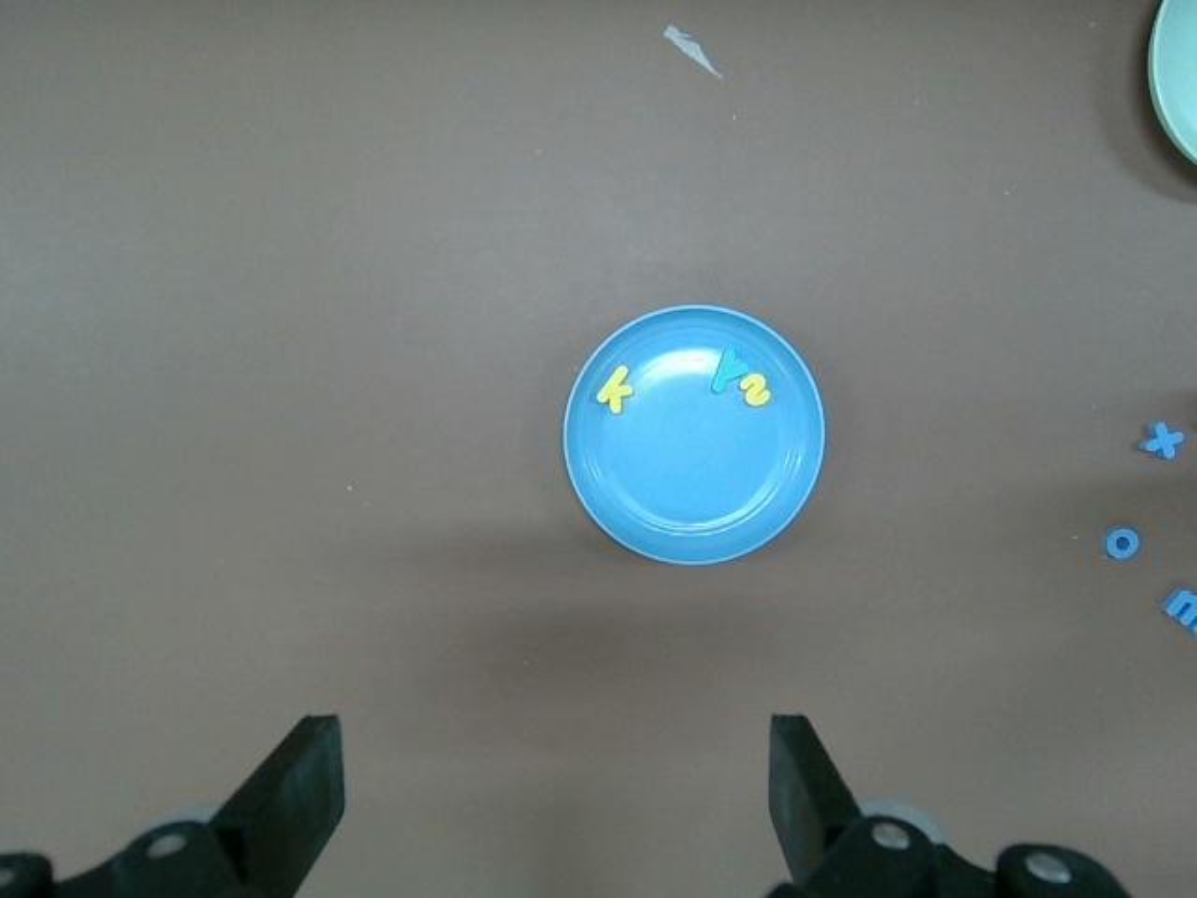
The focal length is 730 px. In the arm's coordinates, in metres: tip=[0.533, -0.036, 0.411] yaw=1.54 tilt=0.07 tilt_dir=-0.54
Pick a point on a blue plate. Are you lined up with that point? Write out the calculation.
Blue plate: at (696, 431)
Spot straight below the gripper: (609, 459)
Offset right in the picture ≈ 0.067 m
Offset up in the picture ≈ 0.019 m
Picture right, in the arm's axes = (cos(yaw), sin(yaw)) = (cos(1.54), sin(1.54)) = (0.031, 1.000)
Picture up, in the arm's axes = (-sin(yaw), cos(yaw)) = (-1.000, 0.031)
Move = offset right · picture right + offset up · picture up = 0.067 · (0.031, 1.000) + 0.019 · (-1.000, 0.031) = (-0.017, 0.068) m
Goal = tip + move = (0.533, -0.036) + (-0.017, 0.068) = (0.516, 0.032) m
Length of the move = √((-0.017)² + 0.068²) = 0.070 m
Lined up (within 0.02 m)? 0.070 ≥ 0.02, so no
